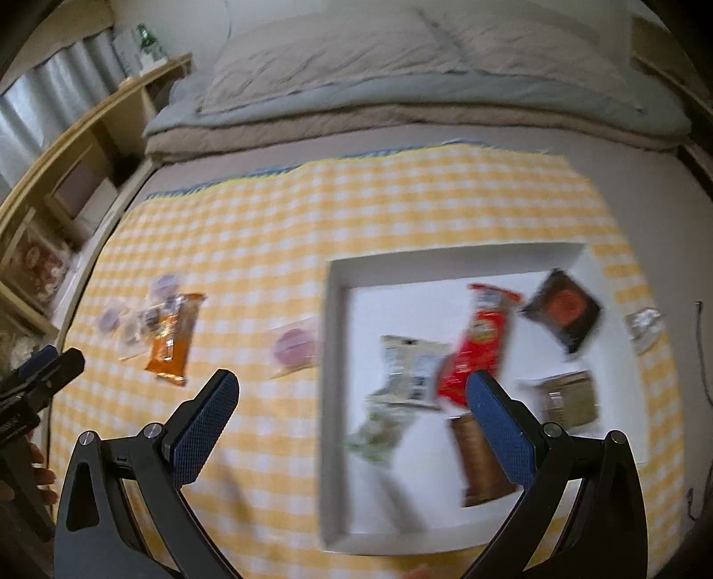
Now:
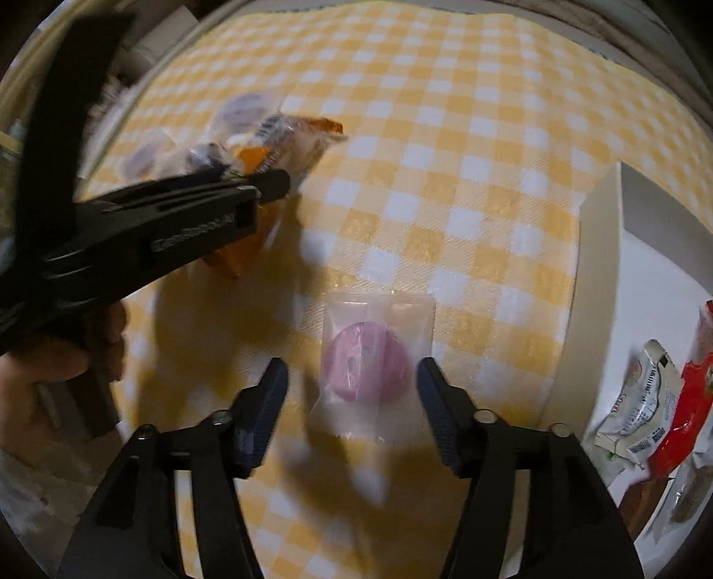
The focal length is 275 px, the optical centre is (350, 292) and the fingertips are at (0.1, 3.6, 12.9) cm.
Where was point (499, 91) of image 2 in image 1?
[294, 238]
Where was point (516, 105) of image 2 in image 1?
[304, 244]
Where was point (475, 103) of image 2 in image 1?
[281, 254]
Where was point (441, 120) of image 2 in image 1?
[263, 273]
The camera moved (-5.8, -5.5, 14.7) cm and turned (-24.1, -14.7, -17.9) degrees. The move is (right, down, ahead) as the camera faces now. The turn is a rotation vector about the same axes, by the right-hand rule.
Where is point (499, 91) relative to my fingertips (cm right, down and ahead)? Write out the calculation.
Same point in image 1: (294, 238)
Lens distortion: too large to triangulate
Depth by eye ~ 15.5 cm
Right of the camera ~ 12.2 cm
Down from the camera ~ -16.5 cm
From the fingertips = (right, down, depth) - fingertips = (12.2, -16.5, 15.5) - (0.1, 3.6, 12.9) = (12.1, -20.1, 2.6) cm
Between the fingers? no
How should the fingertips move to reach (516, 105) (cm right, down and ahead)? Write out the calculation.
Same point in image 1: (304, 244)
Lens distortion: too large to triangulate
Depth by eye ~ 15.0 cm
Right of the camera ~ 13.2 cm
Down from the camera ~ -14.8 cm
From the fingertips = (right, down, depth) - fingertips = (13.2, -14.8, 15.0) - (0.1, 3.6, 12.9) = (13.1, -18.4, 2.1) cm
Between the fingers? no
